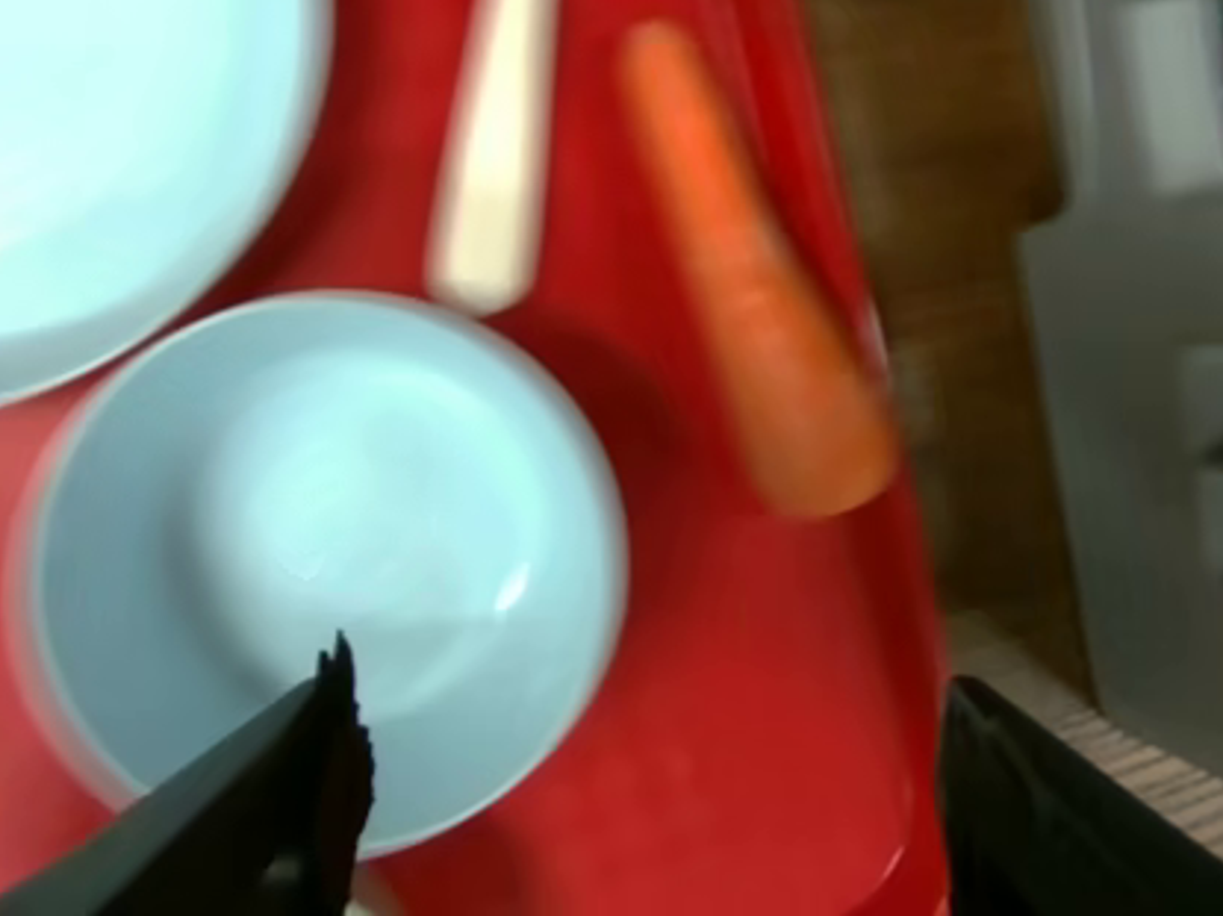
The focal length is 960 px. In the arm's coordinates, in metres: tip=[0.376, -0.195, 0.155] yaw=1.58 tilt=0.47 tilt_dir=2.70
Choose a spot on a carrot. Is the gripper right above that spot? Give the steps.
Carrot: pixel (811, 419)
Spot straight below the gripper: (519, 495)
Gap right in the picture ≈ 0.069 m
Gap up in the picture ≈ 0.021 m
Picture right, in the arm's axes = (cos(yaw), sin(yaw)) = (cos(1.58), sin(1.58)) = (-0.009, 1.000)
Picture up, in the arm's axes = (-sin(yaw), cos(yaw)) = (-1.000, -0.009)
Move = gap right * picture right + gap up * picture up = 0.069 * (-0.009, 1.000) + 0.021 * (-1.000, -0.009) = (-0.022, 0.069) m
Target = tip + move = (0.376, -0.195) + (-0.022, 0.069) = (0.354, -0.126) m
Length of the move = sqrt((-0.022)^2 + 0.069^2) = 0.072 m
Lined up (within 0.02 m)? 0.072 >= 0.02, so no
